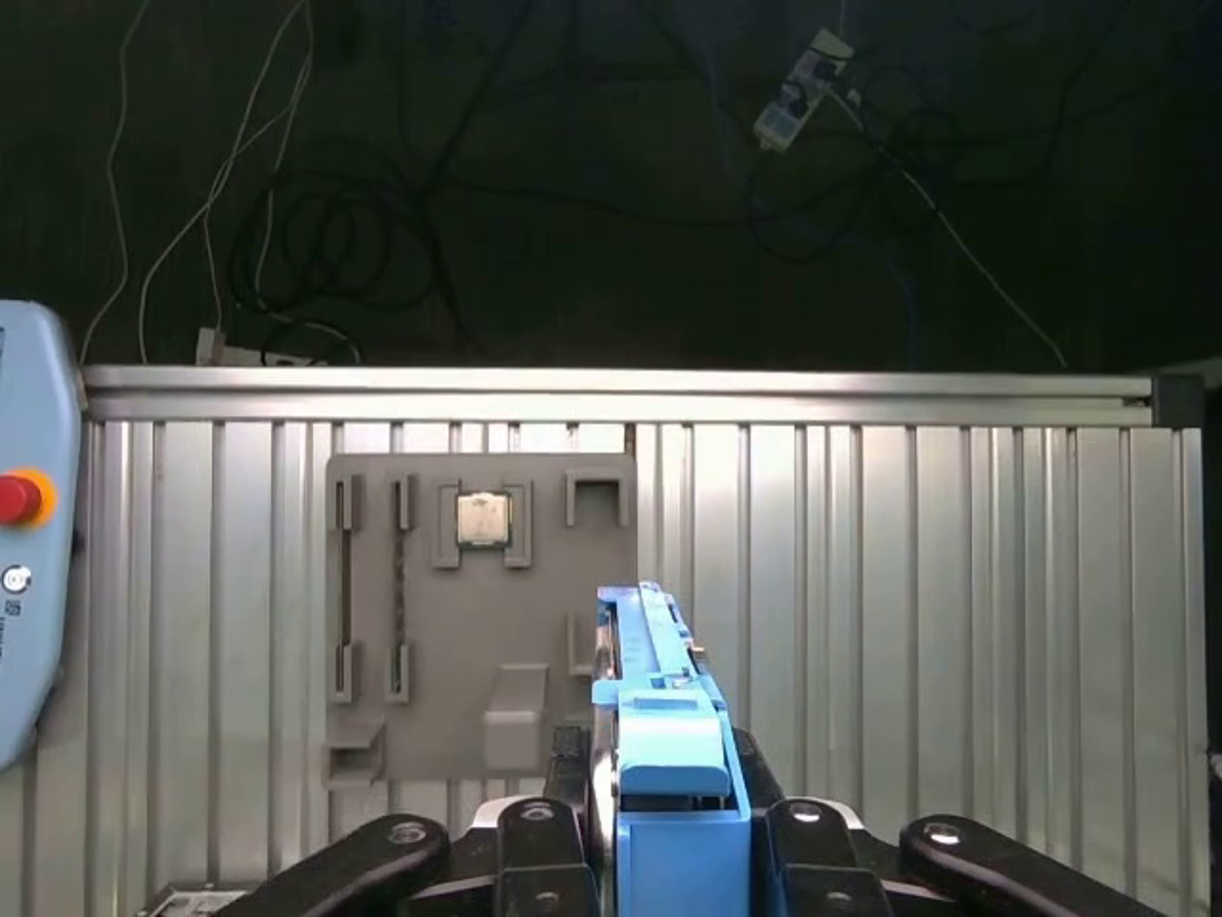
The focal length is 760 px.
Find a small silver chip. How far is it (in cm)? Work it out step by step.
Position in the image: (485, 514)
Edge pixels: (457, 520), (510, 520)
Size in pixels = 510 - 457 = 53 px
Real size: about 3.5 cm
Depth = focal length * real size / size in pixels = 760 * 3.5 / 53 = 50.2 cm
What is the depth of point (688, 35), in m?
1.351
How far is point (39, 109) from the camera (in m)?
1.315
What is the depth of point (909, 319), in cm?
137.8
